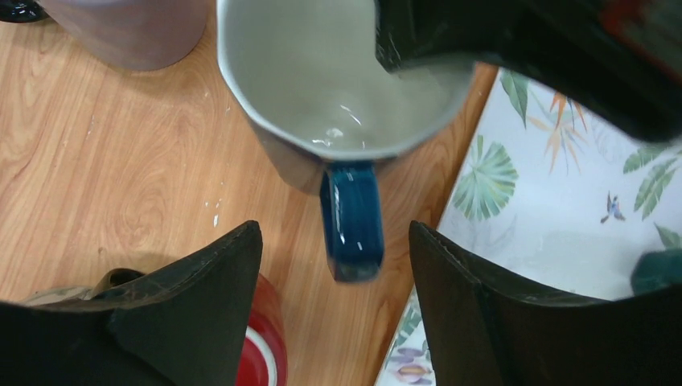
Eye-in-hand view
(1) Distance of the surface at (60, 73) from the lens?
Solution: 22.3 cm or so.
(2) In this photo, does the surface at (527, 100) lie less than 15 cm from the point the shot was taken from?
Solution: No
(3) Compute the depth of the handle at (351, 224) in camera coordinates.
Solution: Approximately 10.6 cm.
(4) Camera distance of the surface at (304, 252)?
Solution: Close to 26.5 cm.
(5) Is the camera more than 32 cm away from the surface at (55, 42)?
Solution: No
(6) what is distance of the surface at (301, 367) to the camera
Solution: Roughly 26.6 cm.
